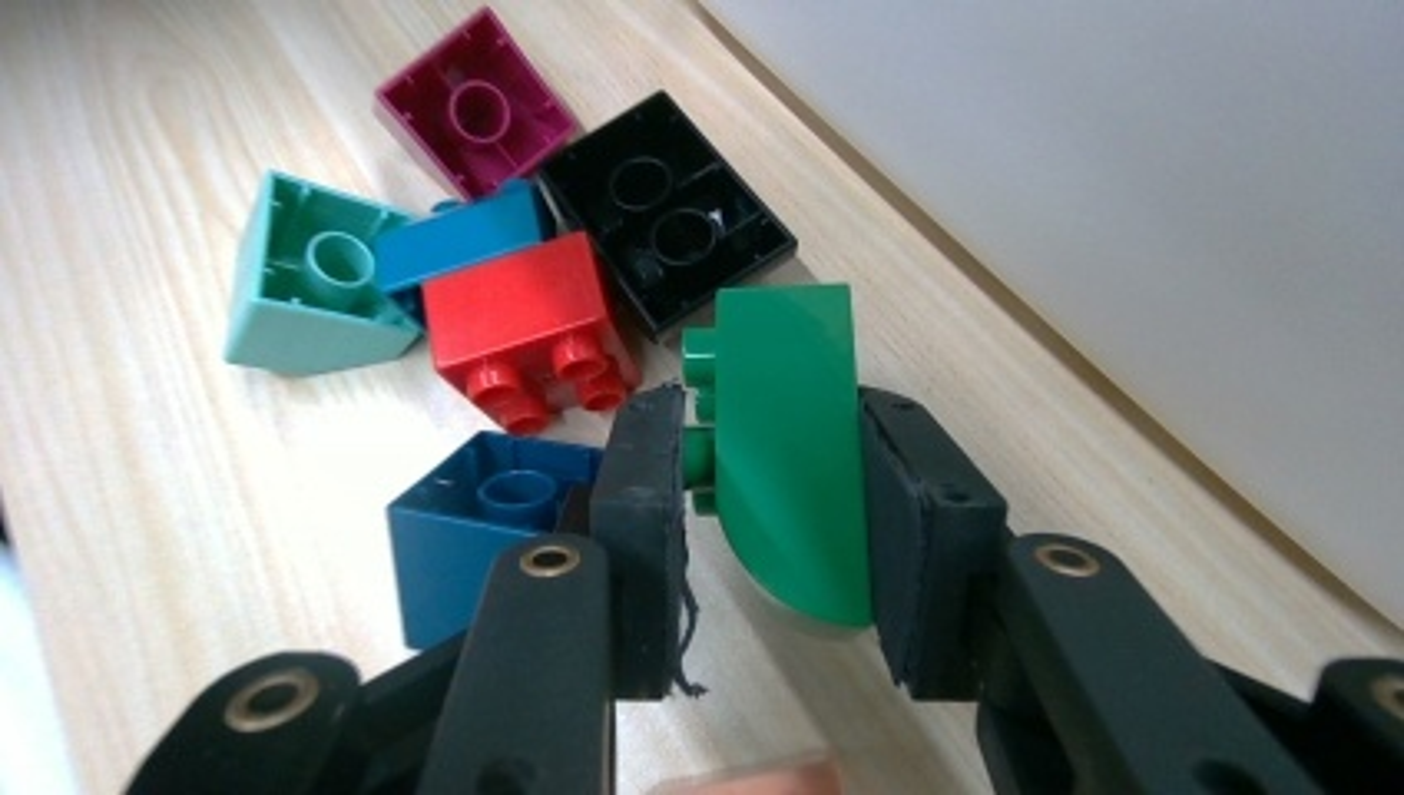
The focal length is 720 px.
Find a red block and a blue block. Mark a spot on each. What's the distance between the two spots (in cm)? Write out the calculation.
Red block: at (528, 349), depth ≈ 12.5 cm
Blue block: at (471, 233), depth ≈ 13.3 cm
Difference across the image ≈ 2.5 cm
Depth difference = 13.3 - 12.5 = 0.8 cm
Distance = sqrt(difference across the image^2 + depth difference^2) = sqrt(2.5^2 + 0.8^2) = 2.6 cm
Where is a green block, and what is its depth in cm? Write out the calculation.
Location: (312, 322)
Opposite edges: (318, 371), (341, 193)
Apparent size = sqrt((341 - 318)^2 + (371 - 193)^2) = 179 px
Actual size ≈ 3.9 cm
Depth = focal length * actual size / apparent size = 720 * 3.9 / 179 = 15.7 cm
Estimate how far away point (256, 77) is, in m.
0.200
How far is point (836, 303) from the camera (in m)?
0.103
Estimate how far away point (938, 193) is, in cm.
15.9
